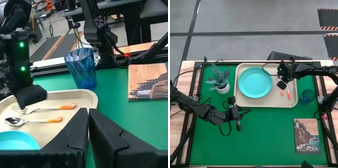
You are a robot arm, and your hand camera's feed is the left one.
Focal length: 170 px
| the fork at pixel (43, 108) depth | 50.6 centimeters |
| depth at the spoon at pixel (32, 120) | 47.1 centimeters |
| closest between pixel (151, 11) and pixel (119, 111) | Pixel (119, 111) |
| est. distance the fork at pixel (43, 108) to pixel (11, 46) | 21.8 centimeters |
| depth at pixel (76, 64) | 48.4 centimeters |
| pixel (46, 14) camera distance | 551.1 centimeters |
